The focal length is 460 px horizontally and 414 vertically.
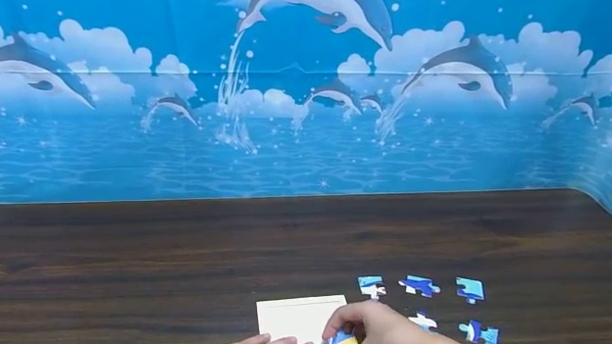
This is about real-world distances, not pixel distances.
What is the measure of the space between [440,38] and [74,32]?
47.1 cm

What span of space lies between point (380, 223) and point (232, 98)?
0.996 ft

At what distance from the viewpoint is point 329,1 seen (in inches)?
22.34

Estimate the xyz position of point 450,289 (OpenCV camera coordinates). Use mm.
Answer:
(179, 164, 607)

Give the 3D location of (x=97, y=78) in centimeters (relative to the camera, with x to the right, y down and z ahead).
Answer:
(-28.4, -14.2, 60.6)

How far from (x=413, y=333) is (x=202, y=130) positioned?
411mm

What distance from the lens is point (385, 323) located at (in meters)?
0.460

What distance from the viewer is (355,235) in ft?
2.247

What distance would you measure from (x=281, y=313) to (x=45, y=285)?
1.747 feet

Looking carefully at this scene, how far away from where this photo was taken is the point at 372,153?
72.2 cm

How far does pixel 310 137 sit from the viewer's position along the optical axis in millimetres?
694

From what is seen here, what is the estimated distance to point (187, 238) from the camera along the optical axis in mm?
673

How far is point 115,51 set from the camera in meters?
0.582

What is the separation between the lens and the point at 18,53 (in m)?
0.576

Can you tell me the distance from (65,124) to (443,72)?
54.3 centimetres

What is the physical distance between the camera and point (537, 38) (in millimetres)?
624

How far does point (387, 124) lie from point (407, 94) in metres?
0.058

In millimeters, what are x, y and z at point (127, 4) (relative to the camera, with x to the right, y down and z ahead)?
(-219, -231, 545)
